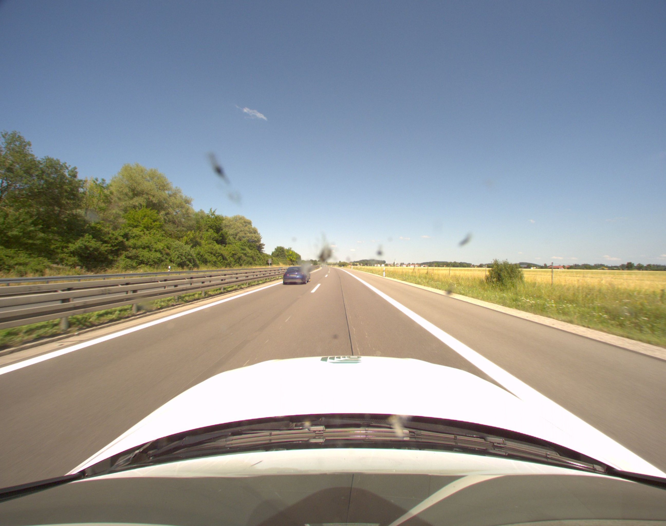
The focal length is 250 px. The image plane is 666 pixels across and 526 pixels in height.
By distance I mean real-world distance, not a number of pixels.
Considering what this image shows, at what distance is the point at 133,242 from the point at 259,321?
35914 millimetres

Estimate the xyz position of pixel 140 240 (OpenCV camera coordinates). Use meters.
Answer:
(-25.79, -2.73, 32.62)

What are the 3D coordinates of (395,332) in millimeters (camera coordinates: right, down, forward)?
(1270, 1549, 5526)

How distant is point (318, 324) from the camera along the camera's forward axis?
6.34 m

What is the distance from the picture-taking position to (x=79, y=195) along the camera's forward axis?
2382cm

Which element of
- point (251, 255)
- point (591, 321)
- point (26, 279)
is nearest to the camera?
point (591, 321)

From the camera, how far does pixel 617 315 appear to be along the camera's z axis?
22.9ft

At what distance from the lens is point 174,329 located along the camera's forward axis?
20.0ft

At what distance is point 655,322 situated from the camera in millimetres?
5356

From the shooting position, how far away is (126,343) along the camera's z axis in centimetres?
506

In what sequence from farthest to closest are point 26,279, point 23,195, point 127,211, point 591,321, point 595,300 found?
point 127,211, point 23,195, point 26,279, point 595,300, point 591,321

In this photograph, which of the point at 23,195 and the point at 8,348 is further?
the point at 23,195

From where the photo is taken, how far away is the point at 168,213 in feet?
164

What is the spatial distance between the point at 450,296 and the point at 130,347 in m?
11.5

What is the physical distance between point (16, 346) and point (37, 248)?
83.7ft

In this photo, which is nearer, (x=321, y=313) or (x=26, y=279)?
(x=321, y=313)

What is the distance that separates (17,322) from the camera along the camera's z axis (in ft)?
15.4

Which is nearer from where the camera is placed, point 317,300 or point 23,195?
point 317,300

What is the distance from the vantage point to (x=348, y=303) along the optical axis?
9508mm

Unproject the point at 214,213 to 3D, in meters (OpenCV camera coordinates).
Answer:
(-29.68, -11.48, 60.04)

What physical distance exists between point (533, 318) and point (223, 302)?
1075 cm

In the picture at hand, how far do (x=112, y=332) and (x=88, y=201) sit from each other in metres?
34.1

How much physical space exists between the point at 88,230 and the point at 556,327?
37.6 metres
